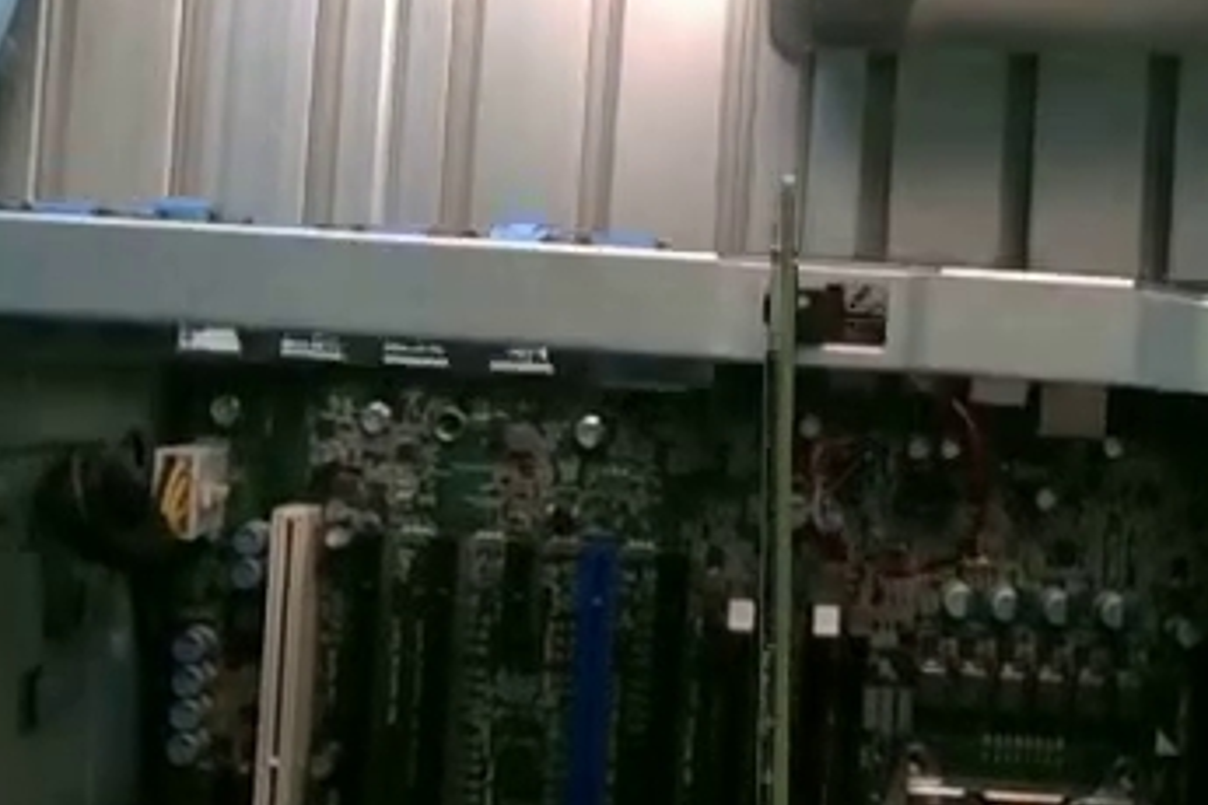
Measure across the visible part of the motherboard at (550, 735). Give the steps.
Actual span ≈ 27.5 cm
Edges: (167, 743), (1190, 722)
Span in the image = √((1190 - 167)² + (743 - 722)²) = 1023 px
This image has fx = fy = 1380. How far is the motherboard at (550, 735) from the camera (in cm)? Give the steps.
Depth = focal length · actual span / span in the image = 1380 · 27.5 / 1023 = 37.1 cm
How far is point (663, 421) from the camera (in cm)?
37.5
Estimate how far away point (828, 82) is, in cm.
39.0
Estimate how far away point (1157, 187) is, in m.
0.389
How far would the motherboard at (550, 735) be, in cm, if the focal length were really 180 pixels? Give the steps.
Depth = focal length · actual span / span in the image = 180 · 27.5 / 1023 = 4.8 cm
